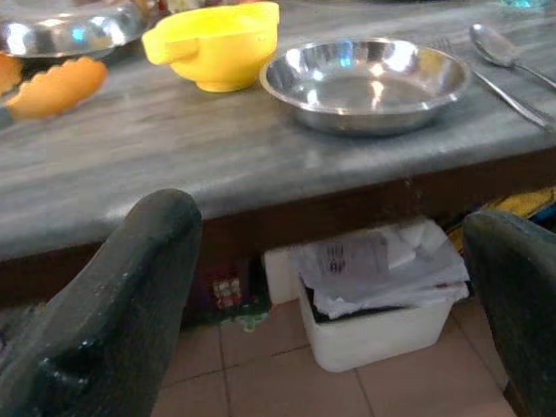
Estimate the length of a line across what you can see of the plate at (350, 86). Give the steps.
Physical size ≈ 14.8 cm
Edge pixels: (263, 86), (467, 86)
Size in the image = 467 - 263 = 204 px
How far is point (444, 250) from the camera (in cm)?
82.3
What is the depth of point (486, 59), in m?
0.398
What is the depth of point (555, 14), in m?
0.545
